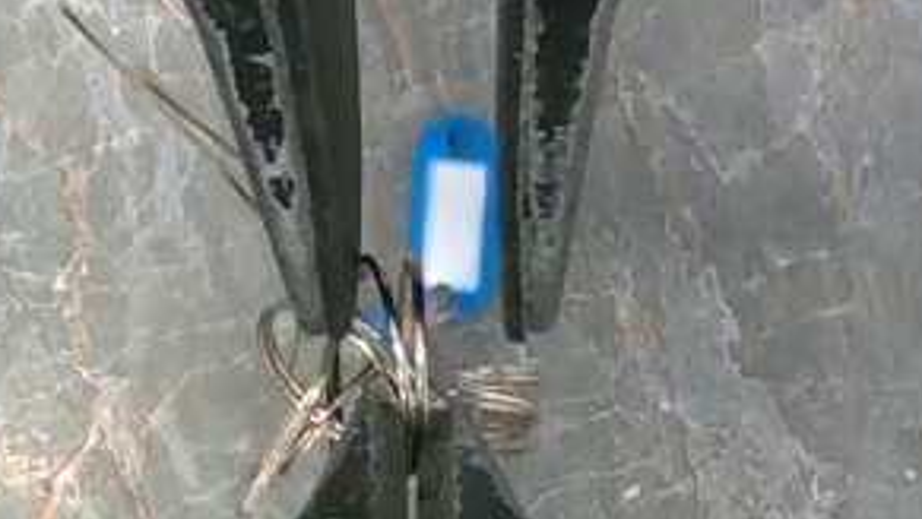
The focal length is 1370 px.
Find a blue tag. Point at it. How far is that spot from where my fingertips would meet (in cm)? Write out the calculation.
Where the fingertips would meet: at (416, 431), depth ≈ 15.0 cm
Blue tag: at (454, 210), depth ≈ 32.4 cm
Ahead = object depth − fingertip depth = 32.4 − 15.0 = 17.4 cm
Right of the fingertips ≈ 0.7 cm
Down from the fingertips ≈ -3.2 cm
Total distance = √(ahead² + right² + down²) = √(17.4² + 0.7² + (-3.2)²) = 17.7 cm
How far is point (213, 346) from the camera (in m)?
0.33
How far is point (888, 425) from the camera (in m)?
0.35
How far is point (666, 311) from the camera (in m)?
0.34
